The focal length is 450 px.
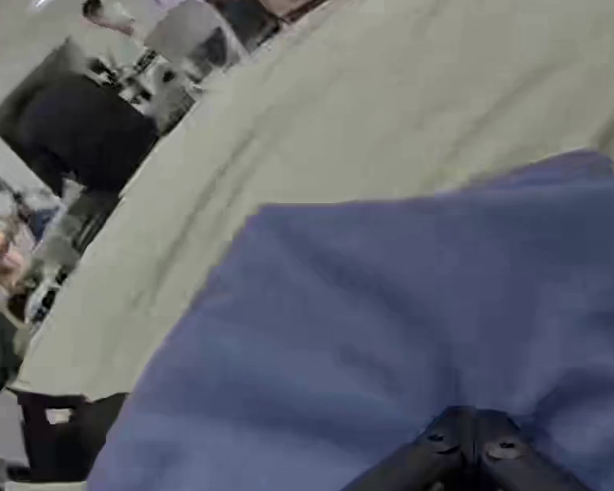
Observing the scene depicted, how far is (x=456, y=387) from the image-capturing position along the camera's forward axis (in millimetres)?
108

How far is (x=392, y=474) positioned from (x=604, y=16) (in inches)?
9.15

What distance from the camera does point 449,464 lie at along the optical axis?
0.259 ft

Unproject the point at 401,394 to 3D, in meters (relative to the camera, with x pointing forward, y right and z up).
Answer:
(0.118, 0.024, -0.041)

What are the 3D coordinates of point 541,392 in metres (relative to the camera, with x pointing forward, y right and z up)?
(0.092, 0.052, -0.036)

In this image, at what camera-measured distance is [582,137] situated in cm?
14.5

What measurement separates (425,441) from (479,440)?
0.037ft

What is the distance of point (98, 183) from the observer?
67.47 inches

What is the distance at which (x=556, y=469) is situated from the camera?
0.069 m

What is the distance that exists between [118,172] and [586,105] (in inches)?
70.80

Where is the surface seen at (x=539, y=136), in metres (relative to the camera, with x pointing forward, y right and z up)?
(0.164, 0.094, 0.046)

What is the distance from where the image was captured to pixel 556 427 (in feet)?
0.284

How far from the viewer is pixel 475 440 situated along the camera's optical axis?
0.280 ft

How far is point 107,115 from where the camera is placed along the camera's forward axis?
1.630 metres

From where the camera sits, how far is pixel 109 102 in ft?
5.406
